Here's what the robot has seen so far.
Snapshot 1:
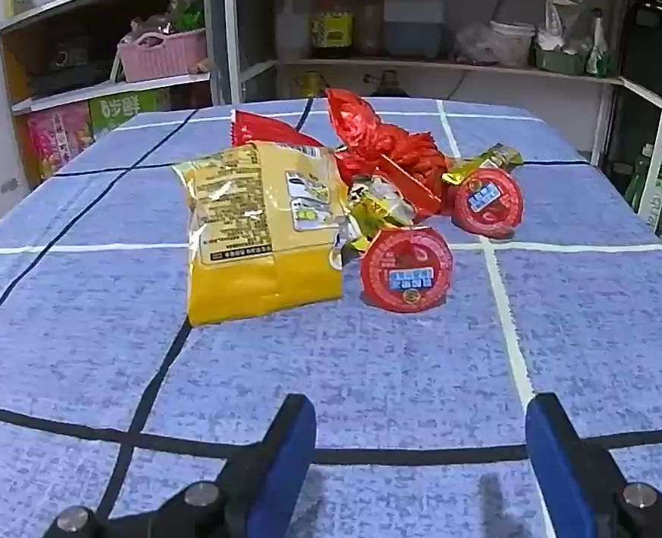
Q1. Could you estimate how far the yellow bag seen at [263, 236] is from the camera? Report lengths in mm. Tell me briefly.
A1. About 243 millimeters from the camera.

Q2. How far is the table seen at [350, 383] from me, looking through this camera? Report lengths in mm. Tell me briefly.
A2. 199 millimeters or so.

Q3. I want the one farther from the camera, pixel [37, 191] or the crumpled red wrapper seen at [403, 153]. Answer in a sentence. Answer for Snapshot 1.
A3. It's pixel [37, 191].

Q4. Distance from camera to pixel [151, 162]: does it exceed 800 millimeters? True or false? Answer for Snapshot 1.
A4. false

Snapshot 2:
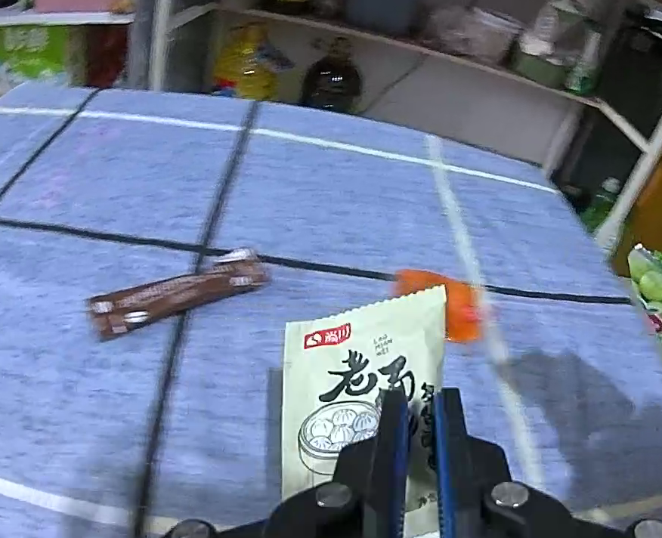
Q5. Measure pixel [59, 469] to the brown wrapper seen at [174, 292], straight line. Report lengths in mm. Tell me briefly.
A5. approx 105 millimeters

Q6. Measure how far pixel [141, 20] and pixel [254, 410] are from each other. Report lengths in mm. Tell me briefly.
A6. Around 756 millimeters.

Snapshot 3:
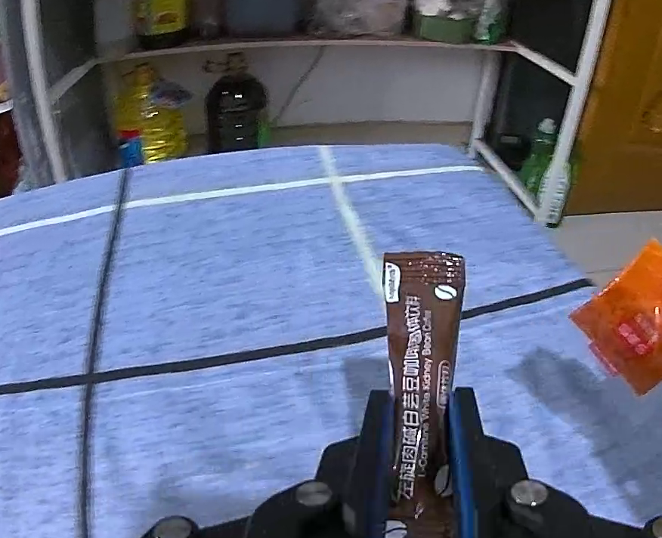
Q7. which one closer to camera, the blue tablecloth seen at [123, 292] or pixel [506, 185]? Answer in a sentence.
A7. Pretty sure it's the blue tablecloth seen at [123, 292].

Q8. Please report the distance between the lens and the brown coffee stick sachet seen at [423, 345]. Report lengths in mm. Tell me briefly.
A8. Roughly 129 millimeters from the viewpoint.

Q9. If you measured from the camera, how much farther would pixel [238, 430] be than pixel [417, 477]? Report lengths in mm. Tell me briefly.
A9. Close to 89 millimeters.

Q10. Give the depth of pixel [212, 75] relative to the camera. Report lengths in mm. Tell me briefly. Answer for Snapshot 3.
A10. Around 1002 millimeters.

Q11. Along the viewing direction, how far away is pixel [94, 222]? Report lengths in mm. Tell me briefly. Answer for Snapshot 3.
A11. 314 millimeters from the camera.

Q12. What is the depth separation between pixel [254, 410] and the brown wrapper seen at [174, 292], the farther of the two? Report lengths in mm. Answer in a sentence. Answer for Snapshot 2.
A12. It's 33 millimeters deeper.

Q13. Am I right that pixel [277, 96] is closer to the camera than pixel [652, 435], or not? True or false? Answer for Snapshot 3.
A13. false

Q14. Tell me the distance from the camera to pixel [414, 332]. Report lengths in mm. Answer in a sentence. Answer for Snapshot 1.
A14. It's about 224 millimeters away.

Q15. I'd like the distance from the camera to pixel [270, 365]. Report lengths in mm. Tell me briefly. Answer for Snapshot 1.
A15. Somewhere near 211 millimeters.

